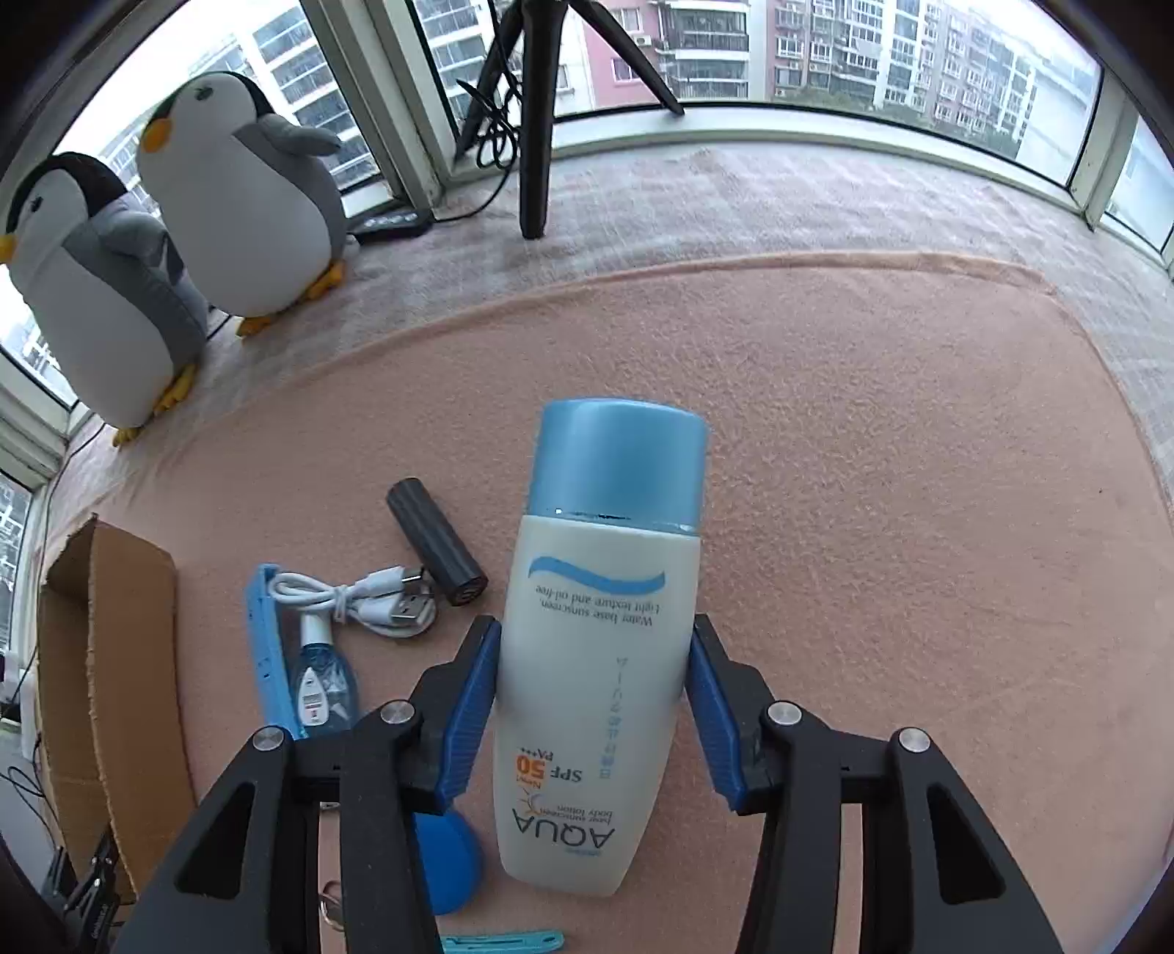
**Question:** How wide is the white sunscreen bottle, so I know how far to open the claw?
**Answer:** 44 mm, roughly.

